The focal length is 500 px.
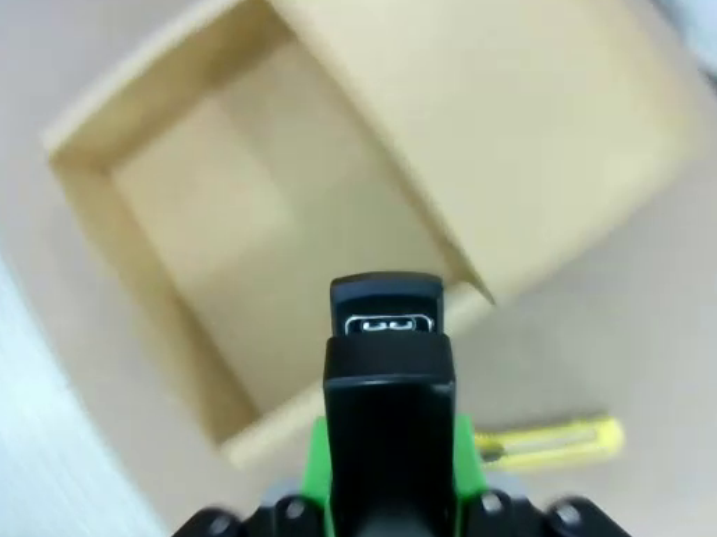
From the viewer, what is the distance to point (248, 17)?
11.77 inches

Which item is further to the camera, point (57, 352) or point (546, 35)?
point (57, 352)

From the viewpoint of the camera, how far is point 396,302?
0.461ft

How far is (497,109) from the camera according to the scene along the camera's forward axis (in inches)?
10.68

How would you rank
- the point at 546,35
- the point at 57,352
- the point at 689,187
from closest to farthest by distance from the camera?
the point at 546,35, the point at 689,187, the point at 57,352

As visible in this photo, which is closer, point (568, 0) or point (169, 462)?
point (568, 0)

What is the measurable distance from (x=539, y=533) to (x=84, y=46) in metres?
0.469

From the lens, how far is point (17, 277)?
1.231 ft

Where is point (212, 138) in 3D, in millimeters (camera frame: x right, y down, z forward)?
(-110, -99, 363)

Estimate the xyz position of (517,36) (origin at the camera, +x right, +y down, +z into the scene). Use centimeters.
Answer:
(9.4, -14.2, 27.4)

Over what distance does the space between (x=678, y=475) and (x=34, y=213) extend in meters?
0.594

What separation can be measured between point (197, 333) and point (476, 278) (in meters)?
0.200

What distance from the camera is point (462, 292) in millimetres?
266

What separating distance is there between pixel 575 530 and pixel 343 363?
2.60 inches

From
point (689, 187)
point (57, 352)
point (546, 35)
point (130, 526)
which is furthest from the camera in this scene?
point (130, 526)

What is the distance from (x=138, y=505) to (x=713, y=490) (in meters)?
0.610

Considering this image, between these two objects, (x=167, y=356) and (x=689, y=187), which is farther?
(x=689, y=187)

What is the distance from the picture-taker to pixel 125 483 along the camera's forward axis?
51.2cm

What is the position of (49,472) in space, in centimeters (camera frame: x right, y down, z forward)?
(-39.8, 24.9, 51.9)

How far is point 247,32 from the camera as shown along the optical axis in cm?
31.5

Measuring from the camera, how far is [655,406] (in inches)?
13.36

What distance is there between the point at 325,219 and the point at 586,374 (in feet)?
0.737

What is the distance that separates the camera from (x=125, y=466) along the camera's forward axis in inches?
14.56
